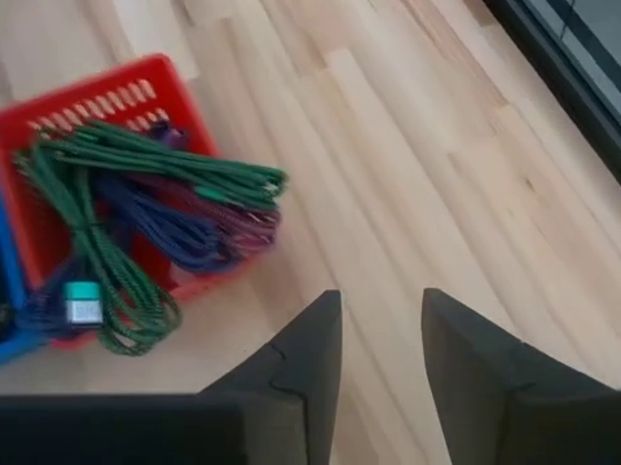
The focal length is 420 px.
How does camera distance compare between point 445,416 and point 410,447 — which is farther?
point 410,447

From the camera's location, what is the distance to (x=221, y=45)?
34.9 cm

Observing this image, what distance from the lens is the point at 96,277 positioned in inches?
8.40

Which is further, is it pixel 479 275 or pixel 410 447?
pixel 479 275

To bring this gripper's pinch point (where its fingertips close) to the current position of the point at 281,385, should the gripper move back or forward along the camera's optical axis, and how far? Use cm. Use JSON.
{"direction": "back", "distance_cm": 4.8}

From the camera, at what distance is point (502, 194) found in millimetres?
296

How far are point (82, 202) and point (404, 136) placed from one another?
0.218 m

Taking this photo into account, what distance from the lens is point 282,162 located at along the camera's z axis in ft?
1.018

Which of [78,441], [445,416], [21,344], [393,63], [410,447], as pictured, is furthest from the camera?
[393,63]

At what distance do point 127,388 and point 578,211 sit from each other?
32.6 centimetres

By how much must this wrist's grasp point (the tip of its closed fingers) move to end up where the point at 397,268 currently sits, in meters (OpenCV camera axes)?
(0.040, 0.005, 0.173)

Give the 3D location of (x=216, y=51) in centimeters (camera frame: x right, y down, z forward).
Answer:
(-7.5, -14.7, 34.7)

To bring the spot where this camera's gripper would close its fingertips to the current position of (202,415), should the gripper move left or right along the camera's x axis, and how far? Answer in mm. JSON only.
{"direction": "left", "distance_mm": 29}

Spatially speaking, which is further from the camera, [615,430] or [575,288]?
[575,288]

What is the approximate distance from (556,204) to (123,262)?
0.287 m

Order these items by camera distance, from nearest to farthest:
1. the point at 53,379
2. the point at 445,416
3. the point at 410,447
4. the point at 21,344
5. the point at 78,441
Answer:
1. the point at 78,441
2. the point at 445,416
3. the point at 21,344
4. the point at 410,447
5. the point at 53,379

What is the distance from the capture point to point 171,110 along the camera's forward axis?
29.6 cm

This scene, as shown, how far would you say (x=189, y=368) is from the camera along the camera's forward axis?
26.3 centimetres

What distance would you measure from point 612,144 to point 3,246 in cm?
39.6

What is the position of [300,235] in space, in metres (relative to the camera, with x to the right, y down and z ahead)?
(-0.006, 0.002, 0.290)

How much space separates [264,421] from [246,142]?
0.970 ft

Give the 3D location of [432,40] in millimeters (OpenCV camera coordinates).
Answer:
(103, -162, 346)

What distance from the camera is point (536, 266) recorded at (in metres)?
0.277

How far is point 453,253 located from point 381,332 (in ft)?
0.245

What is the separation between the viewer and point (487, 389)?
0.220ft

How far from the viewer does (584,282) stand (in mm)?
272

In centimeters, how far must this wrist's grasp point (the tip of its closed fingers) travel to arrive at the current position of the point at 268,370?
5.1
